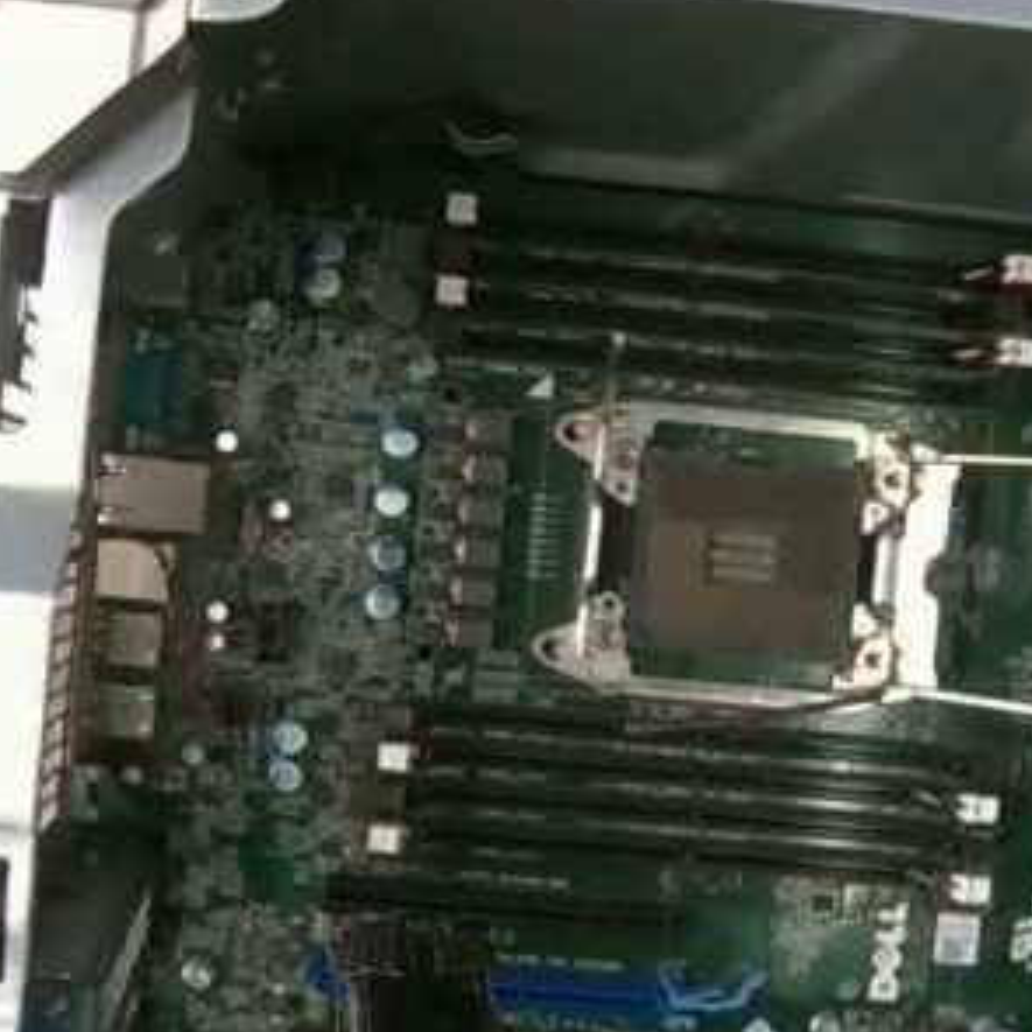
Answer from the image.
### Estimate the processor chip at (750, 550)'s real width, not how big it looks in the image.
2 in

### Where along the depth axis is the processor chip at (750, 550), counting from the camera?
14 in

